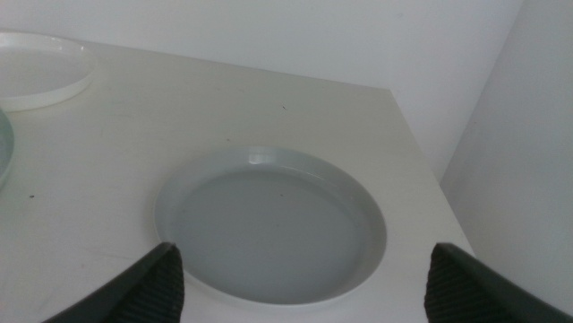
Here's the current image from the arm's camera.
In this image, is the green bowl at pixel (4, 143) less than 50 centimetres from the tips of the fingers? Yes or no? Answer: Yes.
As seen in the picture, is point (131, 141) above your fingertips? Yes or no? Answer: Yes.
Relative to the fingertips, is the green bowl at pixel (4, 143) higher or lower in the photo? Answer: Higher.
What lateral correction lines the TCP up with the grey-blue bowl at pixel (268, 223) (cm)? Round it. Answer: left: 2
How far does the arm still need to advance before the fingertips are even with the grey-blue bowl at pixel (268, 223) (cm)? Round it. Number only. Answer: 20
